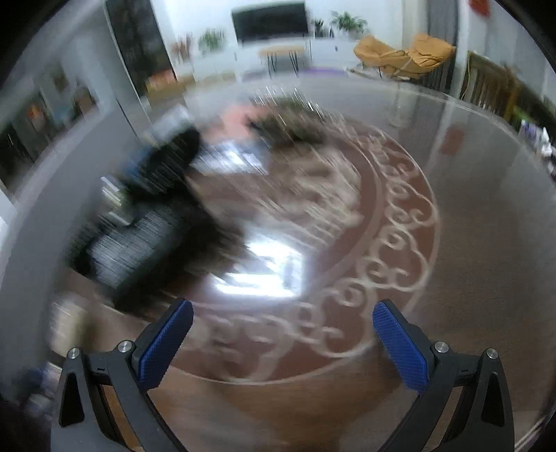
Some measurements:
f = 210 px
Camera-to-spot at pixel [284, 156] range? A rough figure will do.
about 201 millimeters
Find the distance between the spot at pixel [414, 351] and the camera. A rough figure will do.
about 64 millimeters
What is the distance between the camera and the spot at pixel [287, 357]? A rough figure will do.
about 110 millimeters
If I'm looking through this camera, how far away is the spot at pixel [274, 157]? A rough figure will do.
about 201 millimeters
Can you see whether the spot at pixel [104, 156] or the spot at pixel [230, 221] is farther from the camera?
the spot at pixel [104, 156]
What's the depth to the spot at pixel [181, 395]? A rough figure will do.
about 99 millimeters
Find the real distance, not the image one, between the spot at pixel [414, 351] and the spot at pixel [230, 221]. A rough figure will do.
about 149 millimeters
